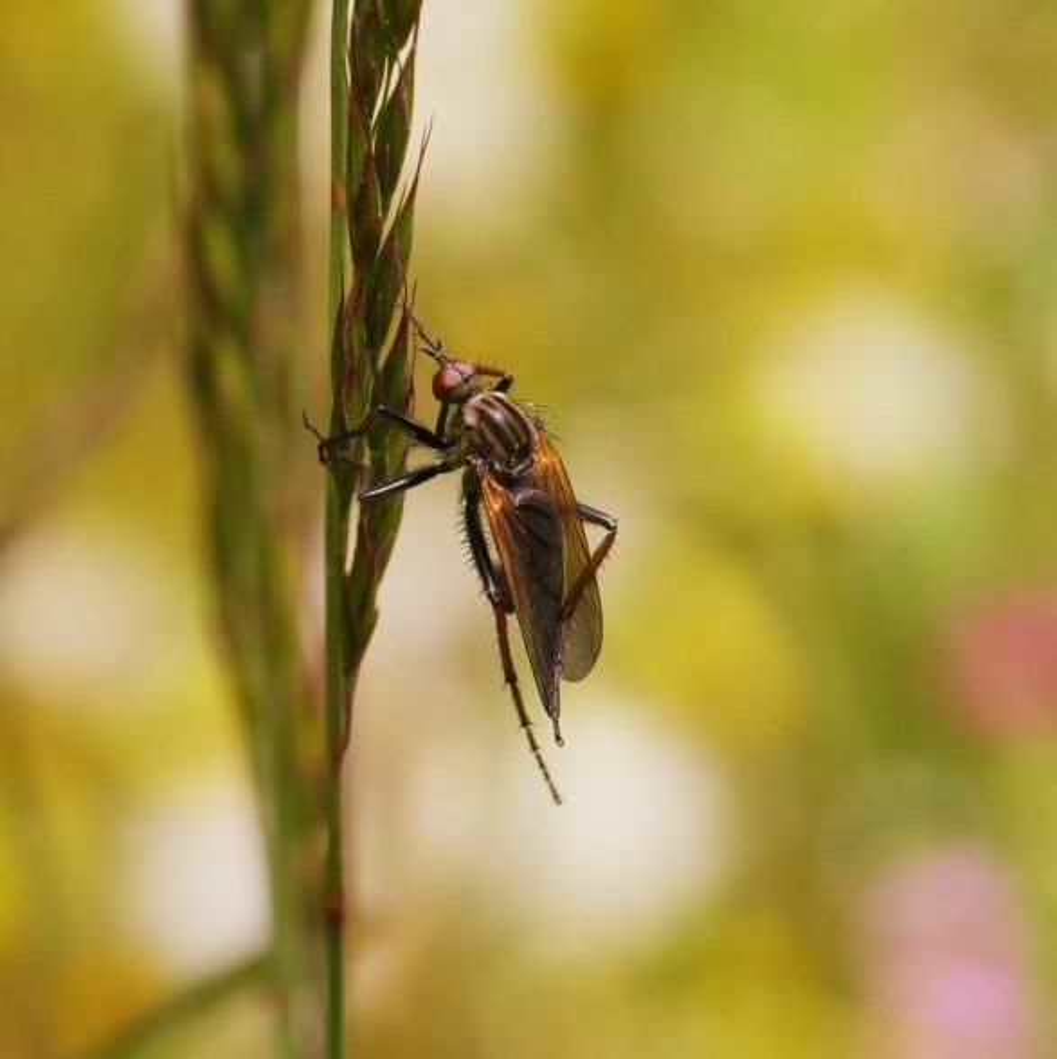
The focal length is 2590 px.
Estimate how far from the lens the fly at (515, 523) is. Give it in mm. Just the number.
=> 76
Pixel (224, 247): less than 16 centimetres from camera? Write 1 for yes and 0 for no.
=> 1
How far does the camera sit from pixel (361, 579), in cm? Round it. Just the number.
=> 5
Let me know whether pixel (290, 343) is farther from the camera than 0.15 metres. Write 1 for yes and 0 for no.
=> 0
